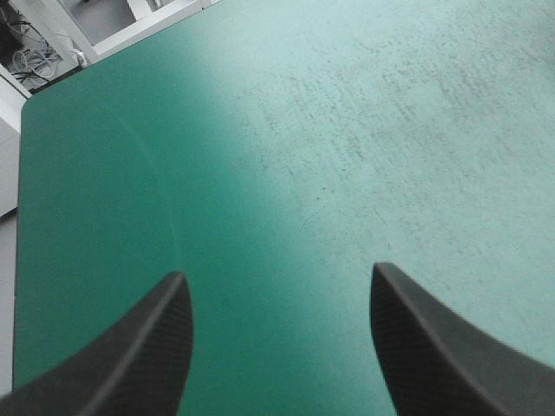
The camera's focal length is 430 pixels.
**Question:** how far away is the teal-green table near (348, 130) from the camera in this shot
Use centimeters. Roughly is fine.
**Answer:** I'd say 49 cm.

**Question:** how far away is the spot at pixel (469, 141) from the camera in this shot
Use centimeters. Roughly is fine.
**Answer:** I'd say 44 cm.

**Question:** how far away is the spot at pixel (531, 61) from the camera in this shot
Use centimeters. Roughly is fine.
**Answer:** I'd say 47 cm.

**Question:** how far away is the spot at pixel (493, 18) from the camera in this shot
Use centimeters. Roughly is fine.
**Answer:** I'd say 52 cm.

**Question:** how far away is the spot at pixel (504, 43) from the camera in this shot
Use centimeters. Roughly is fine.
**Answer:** I'd say 50 cm.

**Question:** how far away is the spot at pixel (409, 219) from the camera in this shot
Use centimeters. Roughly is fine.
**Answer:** I'd say 41 cm.

